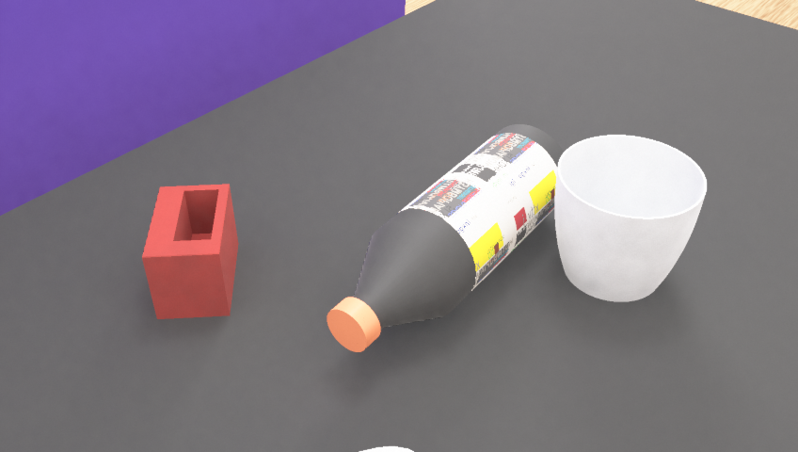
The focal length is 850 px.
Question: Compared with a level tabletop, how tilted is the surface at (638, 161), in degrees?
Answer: 87

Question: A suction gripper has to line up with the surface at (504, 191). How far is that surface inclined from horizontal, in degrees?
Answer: 35

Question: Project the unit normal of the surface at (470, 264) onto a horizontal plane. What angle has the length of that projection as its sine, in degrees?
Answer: 70

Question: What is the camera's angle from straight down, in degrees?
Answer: 52

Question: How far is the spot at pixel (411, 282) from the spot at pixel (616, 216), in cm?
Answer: 12.8

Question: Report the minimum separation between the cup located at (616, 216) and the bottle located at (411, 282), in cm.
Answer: 0.8

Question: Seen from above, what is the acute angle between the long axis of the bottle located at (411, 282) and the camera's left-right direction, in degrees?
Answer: 53

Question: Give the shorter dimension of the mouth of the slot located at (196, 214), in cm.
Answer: 2.3

